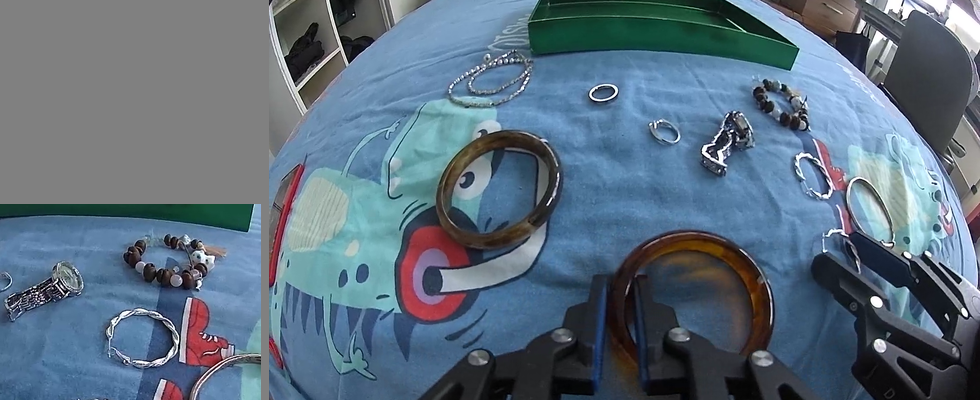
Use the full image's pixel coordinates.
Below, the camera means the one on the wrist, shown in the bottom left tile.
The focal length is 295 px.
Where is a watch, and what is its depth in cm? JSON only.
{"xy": [43, 295], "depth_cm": 18.1}
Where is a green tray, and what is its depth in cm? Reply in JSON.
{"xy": [110, 204], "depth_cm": 25.9}
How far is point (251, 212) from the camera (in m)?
0.232
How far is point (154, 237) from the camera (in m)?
0.228
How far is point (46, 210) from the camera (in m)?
0.275
